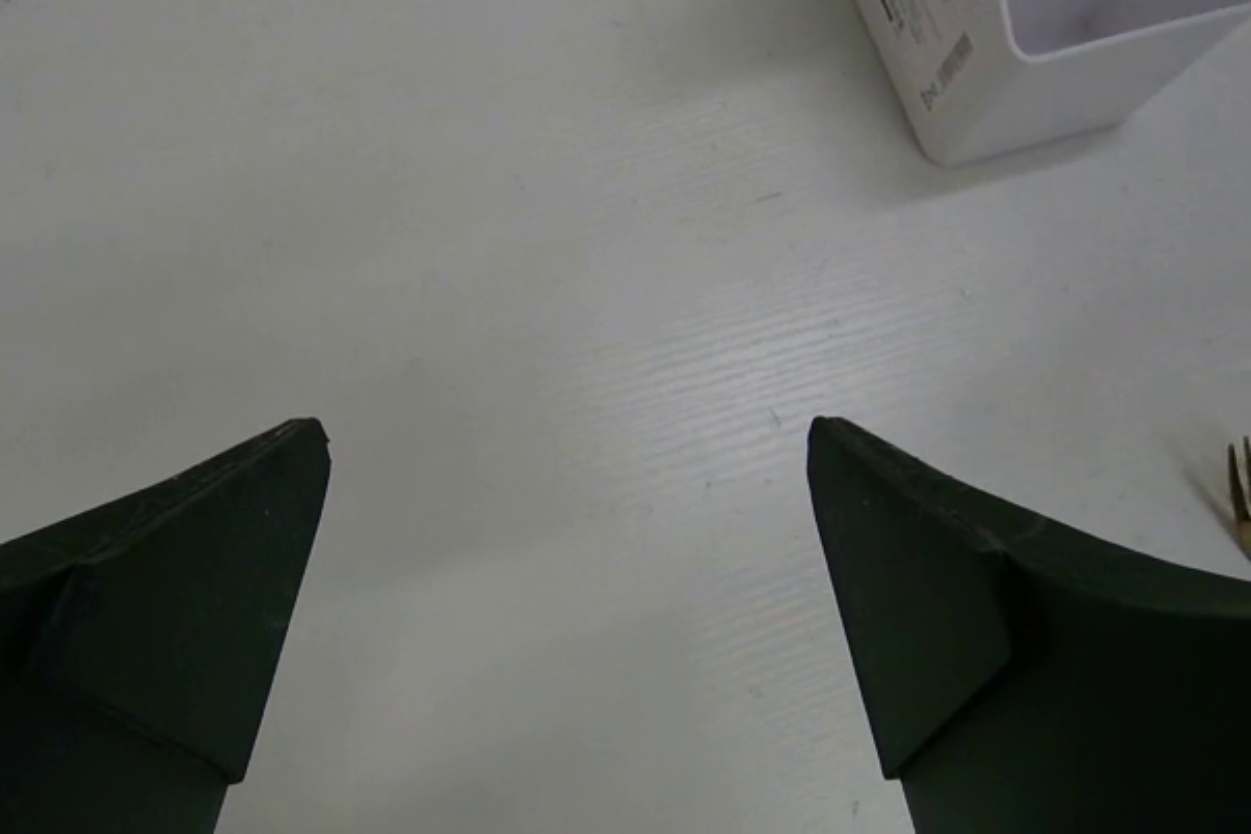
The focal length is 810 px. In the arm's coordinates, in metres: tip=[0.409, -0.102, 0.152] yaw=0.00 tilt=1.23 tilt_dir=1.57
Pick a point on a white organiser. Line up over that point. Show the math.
White organiser: pixel (1032, 5)
Spot straight below the gripper: (583, 529)
Offset right in the picture ≈ 0.170 m
Offset up in the picture ≈ 0.186 m
Picture right, in the arm's axes = (cos(yaw), sin(yaw)) = (cos(0.00), sin(0.00)) = (1.000, 0.000)
Picture up, in the arm's axes = (-sin(yaw), cos(yaw)) = (0.000, 1.000)
Move = offset right × picture right + offset up × picture up = 0.170 × (1.000, 0.000) + 0.186 × (0.000, 1.000) = (0.170, 0.186) m
Goal = tip + move = (0.409, -0.102) + (0.170, 0.186) = (0.579, 0.084) m
Length of the move = √(0.170² + 0.186²) = 0.252 m
Lined up to begin with (within 0.02 m)? 0.252 ≥ 0.02, so no
